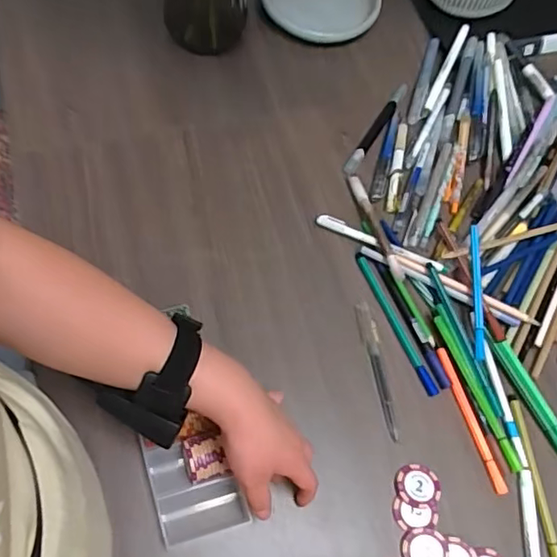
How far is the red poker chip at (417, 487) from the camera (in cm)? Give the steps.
Edge pixels: (393, 484), (440, 484)
Actual size ~ 4.2 cm
Size in pixels = 440 - 393 = 47 px
Focal length ~ 550 px
Depth = focal length * actual size / size in pixels = 550 * 4.2 / 47 = 49.1 cm
